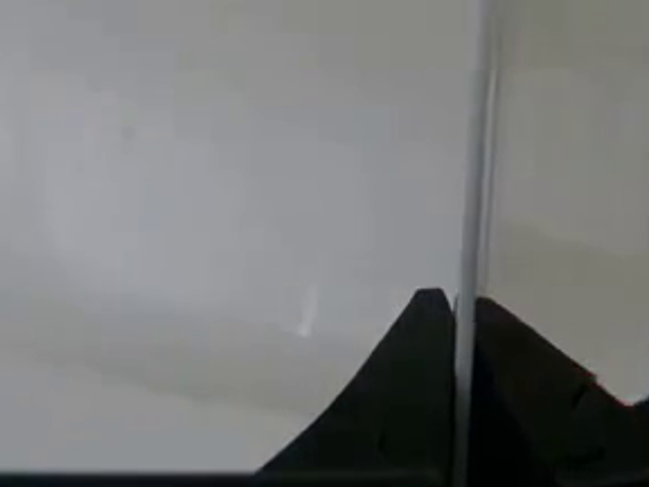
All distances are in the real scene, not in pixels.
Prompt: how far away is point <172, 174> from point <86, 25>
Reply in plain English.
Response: About 5.2 centimeters, straight-line.

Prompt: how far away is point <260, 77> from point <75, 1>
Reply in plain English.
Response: About 6.2 centimeters, straight-line.

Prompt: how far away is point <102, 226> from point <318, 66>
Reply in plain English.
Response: About 8.7 centimeters, straight-line.

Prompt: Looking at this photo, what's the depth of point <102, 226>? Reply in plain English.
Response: 23.8 centimeters, roughly.

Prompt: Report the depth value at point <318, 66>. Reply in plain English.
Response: The camera is 21.0 centimeters from point <318, 66>.

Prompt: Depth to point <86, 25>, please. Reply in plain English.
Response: 22.4 centimeters from the camera.

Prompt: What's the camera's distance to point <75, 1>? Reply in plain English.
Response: That's 22.2 centimeters.

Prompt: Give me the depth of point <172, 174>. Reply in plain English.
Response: Its depth is about 22.9 centimeters.

